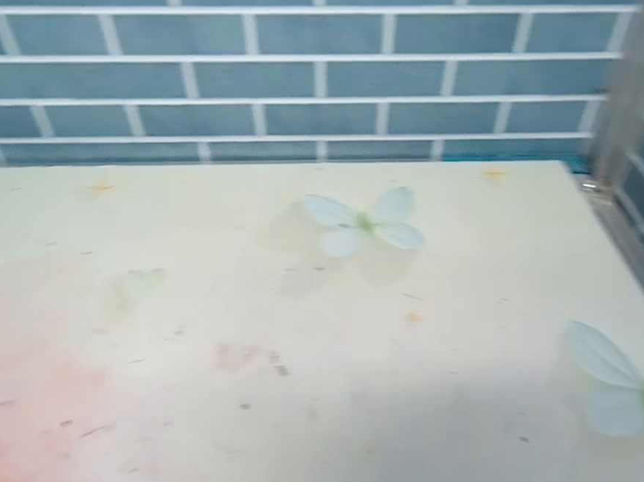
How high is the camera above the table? It's 28.6 centimetres up.
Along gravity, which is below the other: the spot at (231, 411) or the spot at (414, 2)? The spot at (231, 411) is lower.
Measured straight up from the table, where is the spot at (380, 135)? It's 1.6 centimetres up.
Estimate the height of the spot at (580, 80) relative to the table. It's 7.1 centimetres up.
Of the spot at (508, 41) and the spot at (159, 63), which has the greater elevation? It's the spot at (508, 41).
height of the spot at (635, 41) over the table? Its height is 11.0 centimetres.
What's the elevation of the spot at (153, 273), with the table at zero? It's 0.0 centimetres up.
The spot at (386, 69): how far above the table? Its height is 8.3 centimetres.
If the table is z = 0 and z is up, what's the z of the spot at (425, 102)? It's 5.0 centimetres up.
